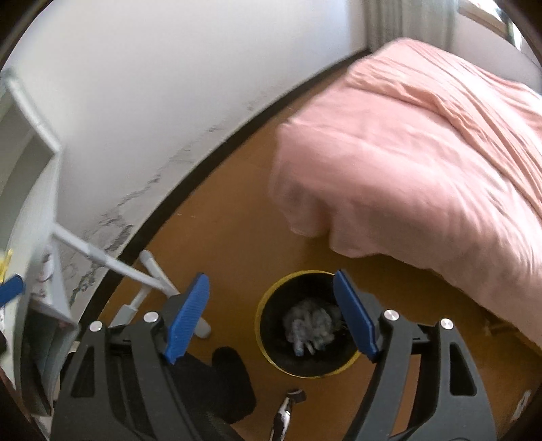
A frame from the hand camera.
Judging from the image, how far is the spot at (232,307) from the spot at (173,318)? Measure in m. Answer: 0.664 m
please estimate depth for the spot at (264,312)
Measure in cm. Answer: 43.7 cm
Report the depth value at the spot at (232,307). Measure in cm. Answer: 67.5 cm
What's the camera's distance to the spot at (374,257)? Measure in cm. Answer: 65.1 cm
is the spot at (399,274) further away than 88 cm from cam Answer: no
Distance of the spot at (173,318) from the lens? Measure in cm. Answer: 7.1 cm
